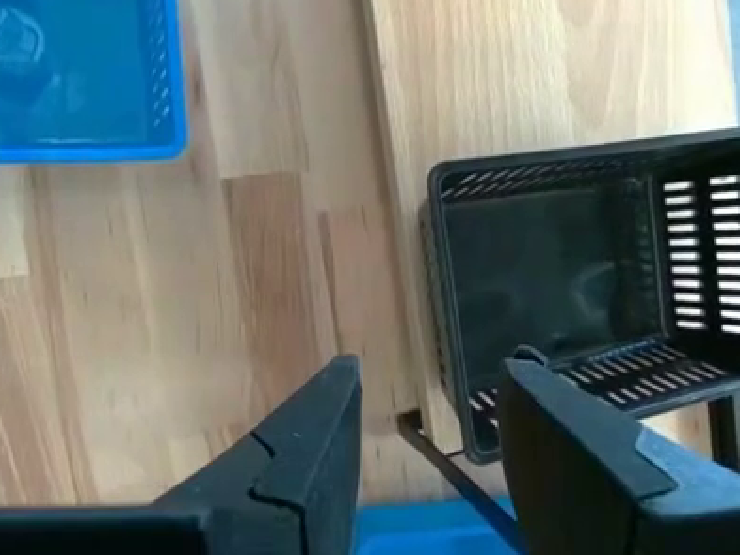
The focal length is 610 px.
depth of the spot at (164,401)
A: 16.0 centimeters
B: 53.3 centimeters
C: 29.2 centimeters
C

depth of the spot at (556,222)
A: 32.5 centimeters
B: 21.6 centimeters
A

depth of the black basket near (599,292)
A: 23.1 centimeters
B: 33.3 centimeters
B

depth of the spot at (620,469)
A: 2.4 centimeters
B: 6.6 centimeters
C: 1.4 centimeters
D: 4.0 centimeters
B

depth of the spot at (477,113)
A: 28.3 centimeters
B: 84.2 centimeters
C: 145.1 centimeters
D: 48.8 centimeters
A

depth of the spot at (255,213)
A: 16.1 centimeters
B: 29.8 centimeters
B

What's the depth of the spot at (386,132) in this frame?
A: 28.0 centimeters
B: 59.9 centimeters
A

